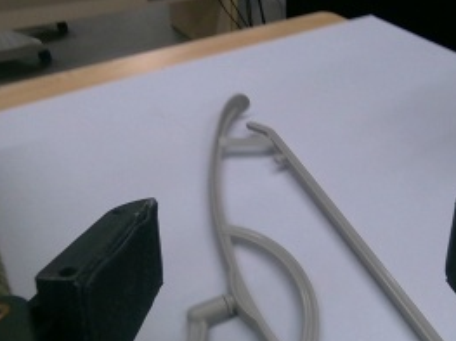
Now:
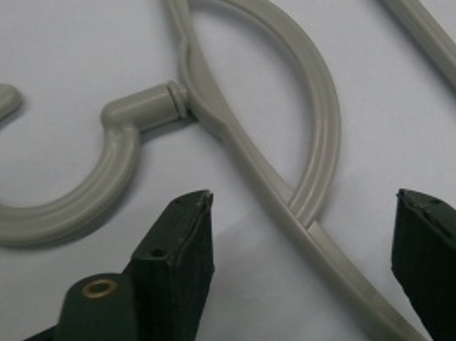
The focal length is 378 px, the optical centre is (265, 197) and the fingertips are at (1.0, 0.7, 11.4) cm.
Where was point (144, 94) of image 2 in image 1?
[210, 301]
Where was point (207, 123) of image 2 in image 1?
[244, 317]
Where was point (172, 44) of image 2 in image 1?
[224, 271]
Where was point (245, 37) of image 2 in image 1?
[264, 263]
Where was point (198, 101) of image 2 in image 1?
[239, 304]
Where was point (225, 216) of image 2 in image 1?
out of view
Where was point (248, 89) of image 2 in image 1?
[266, 294]
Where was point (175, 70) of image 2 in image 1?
[227, 287]
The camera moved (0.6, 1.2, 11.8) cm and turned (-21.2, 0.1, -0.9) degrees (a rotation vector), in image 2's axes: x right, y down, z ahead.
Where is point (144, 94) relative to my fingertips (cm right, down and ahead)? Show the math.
In image 1: (210, 301)
Lens distortion: small
Corrected for the turn = (210, 301) rotated by (21.2, -0.1, 0.9) degrees = (211, 158)
Disparity in x = 211 - 144 = 67 px
Pixels from centre = 211 - 265 = -54 px
Depth = (focal length · move right - pixels from centre · move ahead) / disparity = (378 · 0.6 - (-54) · 11.8) / 67 = (226.8 - (-637.2)) / 67 = 864 / 67 = 12.9 cm
Right of the camera = (x - centre x) · depth / focal length = (144 - 265) · 12.9 / 378 = -4.1 cm
Down from the camera = (y - centre y) · depth / focal length = (94 - 197) · 12.9 / 378 = -3.5 cm
Offset = (right, down, depth) - fingertips = (-4.1, -3.5, 12.9) - (1.0, 0.7, 11.4) = (-5.1, -4.2, 1.5) cm
Would closing now pinch that exact spot? no
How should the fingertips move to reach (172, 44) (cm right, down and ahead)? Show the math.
In image 1: (224, 271)
Lens distortion: small
Corrected for the turn = (224, 271) rotated by (21.2, -0.1, 0.9) degrees = (223, 129)
Disparity in y = 129 - 44 = 85 px
Pixels from centre = 129 - 197 = -68 px
Depth = (focal length · move down - pixels from centre · move ahead) / disparity = (378 · 1.2 - (-68) · 11.8) / 85 = (453.6 - (-802.4)) / 85 = 1256 / 85 = 14.8 cm
Right of the camera = (x - centre x) · depth / focal length = (172 - 265) · 14.8 / 378 = -3.6 cm
Down from the camera = (y - centre y) · depth / focal length = (44 - 197) · 14.8 / 378 = -6.0 cm
Offset = (right, down, depth) - fingertips = (-3.6, -6.0, 14.8) - (1.0, 0.7, 11.4) = (-4.6, -6.7, 3.4) cm
Would closing now pinch that exact spot? no
